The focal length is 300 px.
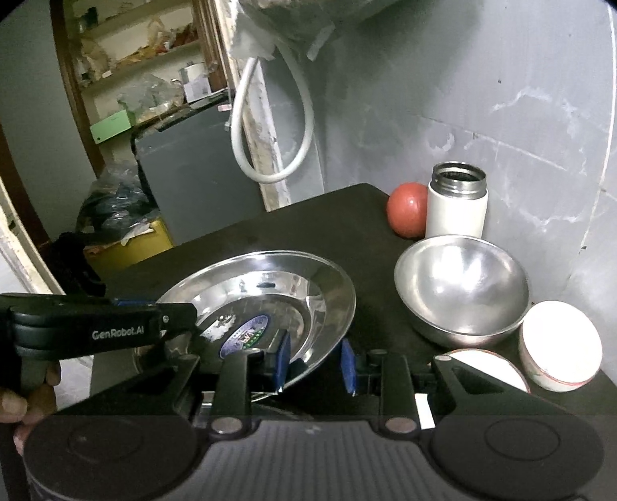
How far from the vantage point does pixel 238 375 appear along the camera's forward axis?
0.078 meters

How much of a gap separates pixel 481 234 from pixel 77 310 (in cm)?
34.2

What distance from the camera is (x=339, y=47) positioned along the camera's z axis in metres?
0.413

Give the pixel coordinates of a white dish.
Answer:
(490, 368)

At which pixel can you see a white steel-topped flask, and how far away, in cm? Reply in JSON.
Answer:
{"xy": [456, 205], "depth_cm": 25.8}

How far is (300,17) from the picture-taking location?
0.813 ft

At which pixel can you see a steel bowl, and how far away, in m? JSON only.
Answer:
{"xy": [458, 285], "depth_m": 0.251}

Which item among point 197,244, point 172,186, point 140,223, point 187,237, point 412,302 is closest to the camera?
point 412,302

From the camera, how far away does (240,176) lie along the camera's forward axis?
1041 mm

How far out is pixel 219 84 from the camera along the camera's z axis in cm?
151.8

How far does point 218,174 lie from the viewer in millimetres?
1004

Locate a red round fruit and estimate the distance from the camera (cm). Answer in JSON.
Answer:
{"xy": [406, 210], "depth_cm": 33.4}

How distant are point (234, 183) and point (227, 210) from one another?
109mm

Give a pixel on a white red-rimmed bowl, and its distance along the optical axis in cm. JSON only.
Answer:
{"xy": [563, 345], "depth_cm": 16.3}

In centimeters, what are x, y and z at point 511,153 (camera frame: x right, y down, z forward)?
(19.0, -9.5, 22.4)

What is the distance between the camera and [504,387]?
6.2 cm

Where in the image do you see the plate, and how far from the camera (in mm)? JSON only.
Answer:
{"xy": [270, 285], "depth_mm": 221}

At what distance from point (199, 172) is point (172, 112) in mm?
874

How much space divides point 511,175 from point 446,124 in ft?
0.321

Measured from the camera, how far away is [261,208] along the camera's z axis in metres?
1.148

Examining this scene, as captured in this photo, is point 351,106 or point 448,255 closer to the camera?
point 448,255

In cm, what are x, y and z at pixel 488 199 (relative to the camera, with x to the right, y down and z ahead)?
(19.2, -5.8, 27.6)

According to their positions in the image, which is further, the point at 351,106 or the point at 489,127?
the point at 351,106
